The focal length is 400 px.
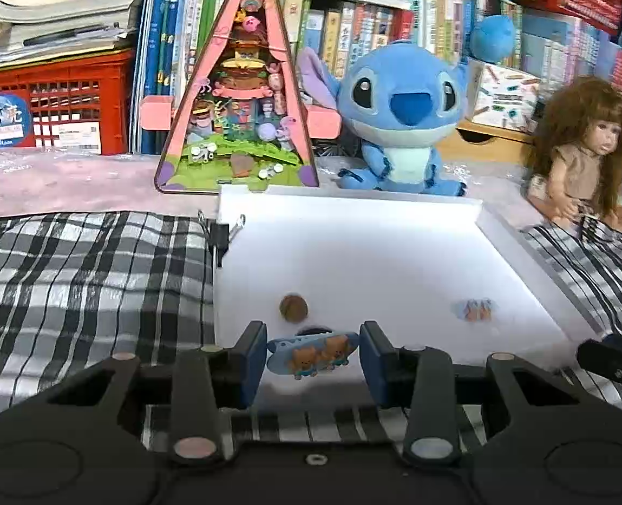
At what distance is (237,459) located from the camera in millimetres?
59

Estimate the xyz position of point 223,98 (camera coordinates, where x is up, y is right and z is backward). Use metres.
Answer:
(0.164, -0.094, -0.402)

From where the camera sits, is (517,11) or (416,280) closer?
(416,280)

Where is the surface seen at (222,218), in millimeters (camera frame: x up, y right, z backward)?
(31, -83, -370)

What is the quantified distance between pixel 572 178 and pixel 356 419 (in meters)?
0.522

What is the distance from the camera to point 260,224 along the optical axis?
1.236 feet

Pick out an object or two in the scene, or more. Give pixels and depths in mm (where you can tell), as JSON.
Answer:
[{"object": "brown disc", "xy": [293, 307], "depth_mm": 282}, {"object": "small flat blue charm", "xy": [313, 352]}, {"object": "checked cloth", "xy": [47, 281], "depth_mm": 265}, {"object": "white tray", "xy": [524, 249], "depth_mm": 375}, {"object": "binder clip", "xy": [220, 233], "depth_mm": 306}]

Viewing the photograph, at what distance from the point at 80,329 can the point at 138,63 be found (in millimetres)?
348

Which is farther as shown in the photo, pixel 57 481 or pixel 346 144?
pixel 346 144

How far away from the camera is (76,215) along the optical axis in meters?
0.337

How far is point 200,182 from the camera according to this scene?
0.432 metres

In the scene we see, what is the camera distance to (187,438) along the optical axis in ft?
0.205

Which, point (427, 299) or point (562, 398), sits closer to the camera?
point (562, 398)

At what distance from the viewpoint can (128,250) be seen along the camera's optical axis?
31.4 centimetres

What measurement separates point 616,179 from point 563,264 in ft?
0.894

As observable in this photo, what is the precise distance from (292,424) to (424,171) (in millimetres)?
352

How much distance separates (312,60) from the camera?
0.442m

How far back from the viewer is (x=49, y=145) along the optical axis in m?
0.442
